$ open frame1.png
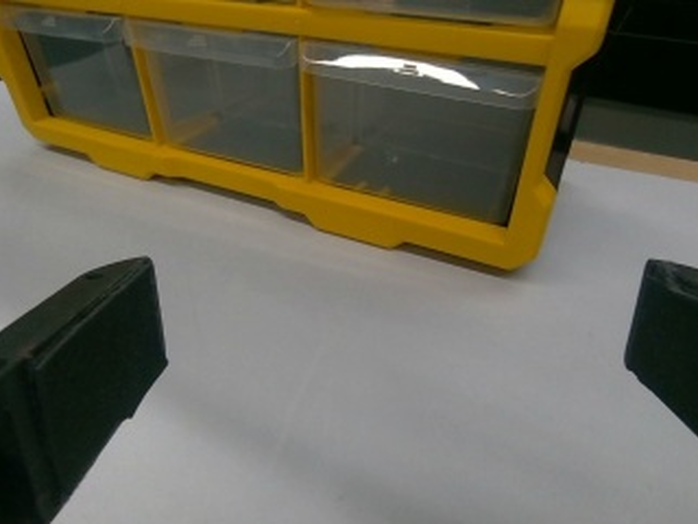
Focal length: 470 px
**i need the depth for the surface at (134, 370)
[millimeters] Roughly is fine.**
79

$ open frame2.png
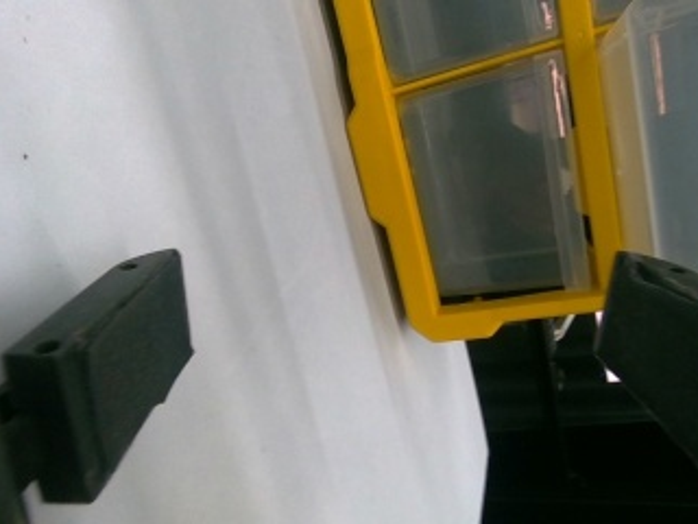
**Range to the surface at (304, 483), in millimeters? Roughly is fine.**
162

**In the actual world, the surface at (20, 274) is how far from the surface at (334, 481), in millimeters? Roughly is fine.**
137

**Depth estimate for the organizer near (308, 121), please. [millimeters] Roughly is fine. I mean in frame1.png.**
260

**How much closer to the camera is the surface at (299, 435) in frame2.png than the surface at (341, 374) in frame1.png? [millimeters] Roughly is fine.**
40

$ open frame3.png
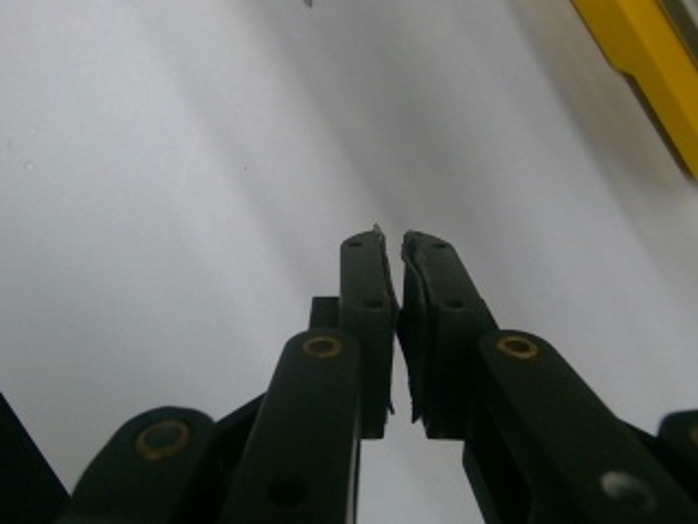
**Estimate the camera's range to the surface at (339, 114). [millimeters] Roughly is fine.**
215

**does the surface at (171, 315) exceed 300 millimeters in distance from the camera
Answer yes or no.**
No.

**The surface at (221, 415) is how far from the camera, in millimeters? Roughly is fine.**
206

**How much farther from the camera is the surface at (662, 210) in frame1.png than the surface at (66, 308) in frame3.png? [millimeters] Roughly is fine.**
106

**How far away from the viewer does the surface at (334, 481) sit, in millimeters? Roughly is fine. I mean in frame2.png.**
181

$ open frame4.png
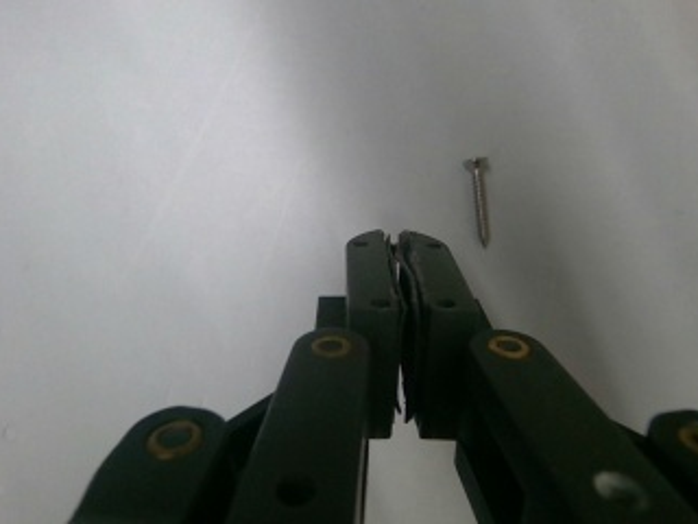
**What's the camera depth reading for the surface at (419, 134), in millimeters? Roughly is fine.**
132

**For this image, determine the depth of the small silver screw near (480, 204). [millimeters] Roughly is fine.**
131

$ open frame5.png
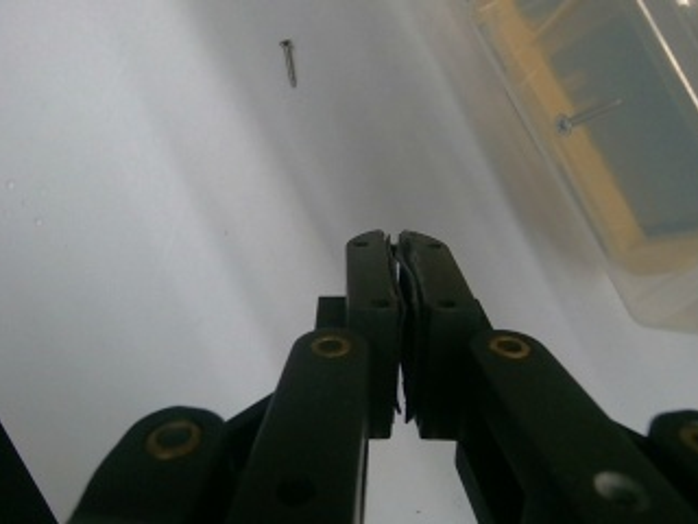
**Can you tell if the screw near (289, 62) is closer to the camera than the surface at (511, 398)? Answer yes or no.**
No.

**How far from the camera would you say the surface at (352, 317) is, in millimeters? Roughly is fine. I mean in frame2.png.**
219

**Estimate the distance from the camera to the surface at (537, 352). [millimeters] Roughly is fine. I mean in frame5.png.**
73

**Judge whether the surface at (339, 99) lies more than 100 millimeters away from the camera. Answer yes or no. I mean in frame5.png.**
Yes.

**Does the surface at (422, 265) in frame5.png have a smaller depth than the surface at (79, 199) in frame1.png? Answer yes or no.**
Yes.

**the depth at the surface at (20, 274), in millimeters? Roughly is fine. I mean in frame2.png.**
86

